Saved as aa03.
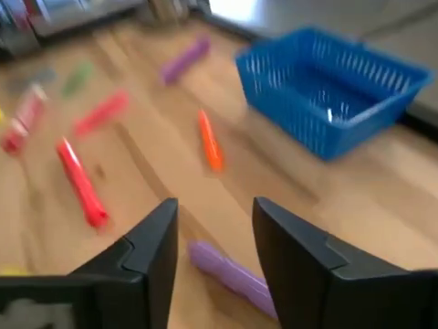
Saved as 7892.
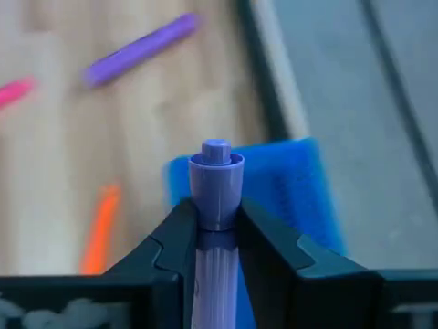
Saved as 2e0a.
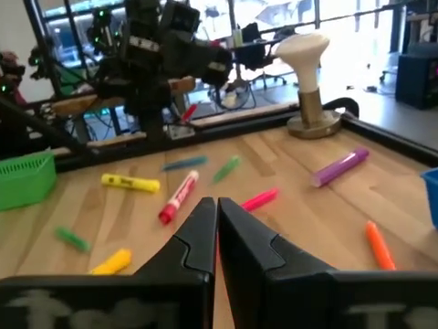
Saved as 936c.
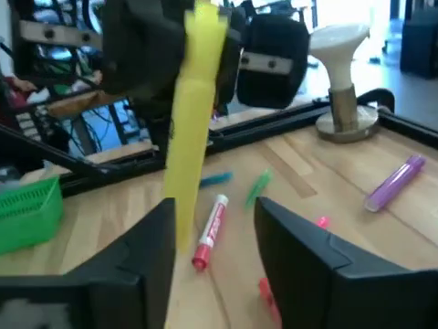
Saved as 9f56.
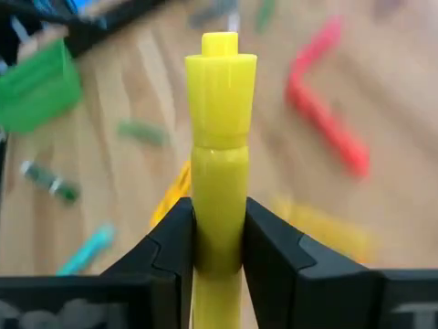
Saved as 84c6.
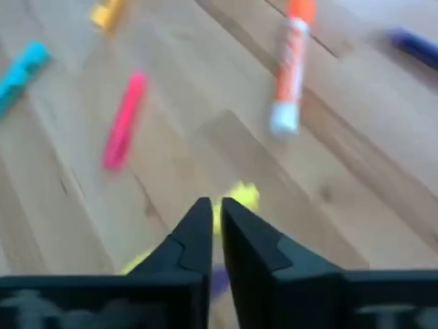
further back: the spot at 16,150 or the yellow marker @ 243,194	The spot at 16,150.
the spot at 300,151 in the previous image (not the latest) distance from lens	30.3 cm.
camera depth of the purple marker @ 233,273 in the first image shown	21.0 cm.
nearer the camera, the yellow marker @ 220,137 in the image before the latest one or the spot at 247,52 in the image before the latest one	The yellow marker @ 220,137 in the image before the latest one.
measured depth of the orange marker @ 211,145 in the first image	30.1 cm.
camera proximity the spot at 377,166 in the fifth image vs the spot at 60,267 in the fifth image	The spot at 377,166 in the fifth image.
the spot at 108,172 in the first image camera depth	29.6 cm.
